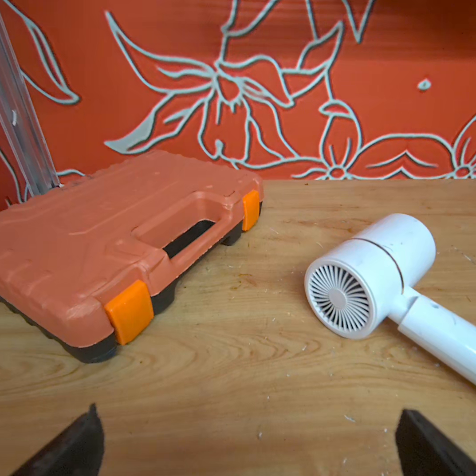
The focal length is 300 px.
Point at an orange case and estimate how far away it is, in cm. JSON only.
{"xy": [83, 256], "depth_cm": 22.7}
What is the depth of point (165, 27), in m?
0.39
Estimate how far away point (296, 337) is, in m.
0.25
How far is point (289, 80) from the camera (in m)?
0.44
